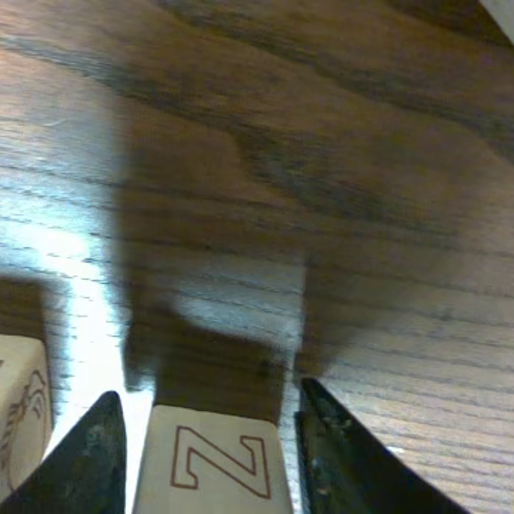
At what distance from the camera does the block seen at x=213, y=463 appear, in millimeters?
86 millimeters

left/right distance from the fingertips to the block seen at x=213, y=463
Measure in millimeters.
3 millimeters right

